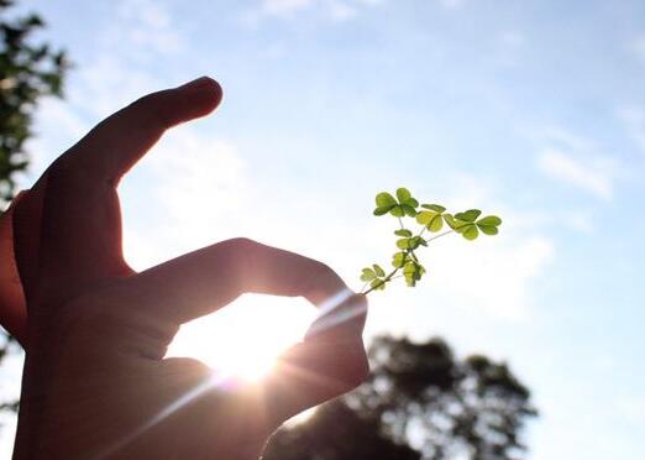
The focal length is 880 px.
What distance is the plant stem from the camera at?

264 mm.

